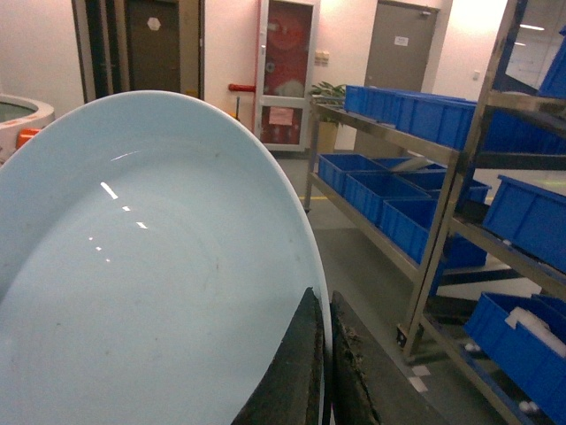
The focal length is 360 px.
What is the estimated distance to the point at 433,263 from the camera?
1.321 metres

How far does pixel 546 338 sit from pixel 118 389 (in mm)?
1291

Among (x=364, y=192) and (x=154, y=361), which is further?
(x=364, y=192)

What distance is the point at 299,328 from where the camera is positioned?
0.079 meters

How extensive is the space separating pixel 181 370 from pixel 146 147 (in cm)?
8.4

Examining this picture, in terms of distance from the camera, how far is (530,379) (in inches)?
42.22

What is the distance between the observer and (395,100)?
1.743m

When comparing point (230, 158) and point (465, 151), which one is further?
point (465, 151)

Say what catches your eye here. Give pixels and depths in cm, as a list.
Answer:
- blue tray (405, 225): 160.2 cm

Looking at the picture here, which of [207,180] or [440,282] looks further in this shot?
[440,282]

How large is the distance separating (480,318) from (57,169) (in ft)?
4.603

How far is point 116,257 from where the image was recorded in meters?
0.141

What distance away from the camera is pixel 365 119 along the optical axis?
6.496 ft

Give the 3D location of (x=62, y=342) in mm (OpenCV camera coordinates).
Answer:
(-86, 47, 136)

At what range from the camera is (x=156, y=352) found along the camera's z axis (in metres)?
0.122

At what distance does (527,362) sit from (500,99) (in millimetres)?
801

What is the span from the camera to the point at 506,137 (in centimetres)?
128.7

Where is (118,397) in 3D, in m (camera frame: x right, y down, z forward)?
(-0.058, 0.061, 0.121)
